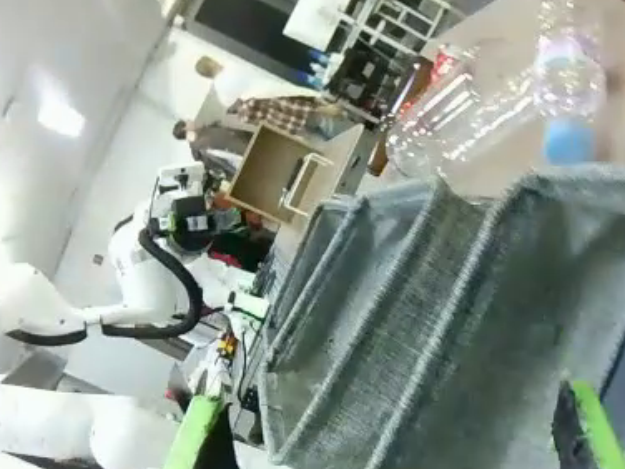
**Question:** distance from the spot at (511, 192) to the spot at (290, 110) in millimetres?
**Answer:** 4718 millimetres

**Question:** Could you estimate how far the spot at (290, 110) is from the camera in millimetres?
**Answer:** 4886 millimetres

**Question:** farther from camera: the spot at (511, 192) or the spot at (25, 78)?
**Answer:** the spot at (25, 78)

**Question:** distance from camera to the spot at (541, 182) in millimetres?
**Answer:** 269 millimetres

**Question:** Find the distance between the spot at (223, 153) and the camera. In millimetres, please.
**Answer:** 5072 millimetres

**Question:** Compute the depth of the spot at (433, 220) in camera coordinates. In millimetres, please.
**Answer:** 367 millimetres

